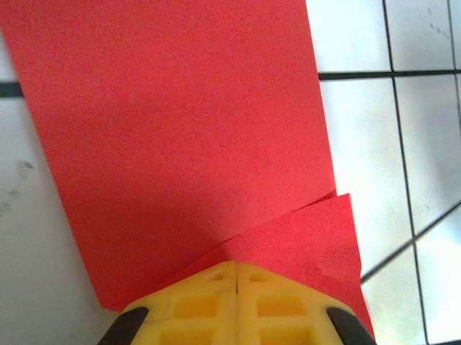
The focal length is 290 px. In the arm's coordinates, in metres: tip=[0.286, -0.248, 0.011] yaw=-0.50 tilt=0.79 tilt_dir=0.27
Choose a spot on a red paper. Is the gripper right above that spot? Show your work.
Red paper: pixel (176, 111)
Going straight down, the gripper lands at: (229, 276)
Error right in the picture ≈ -0.021 m
Error up in the picture ≈ 0.053 m
Picture right, in the arm's axes = (cos(yaw), sin(yaw)) = (cos(-0.50), sin(-0.50)) = (0.878, -0.479)
Picture up, in the arm's axes = (-sin(yaw), cos(yaw)) = (0.479, 0.878)
Move = error right × picture right + error up × picture up = -0.021 × (0.878, -0.479) + 0.053 × (0.479, 0.878) = (0.007, 0.057) m
New position = tip + move = (0.286, -0.248) + (0.007, 0.057) = (0.293, -0.191) m
Length of the move = √(0.007² + 0.057²) = 0.057 m
Lined up (within 0.02 m)? 0.057 ≥ 0.02, so no
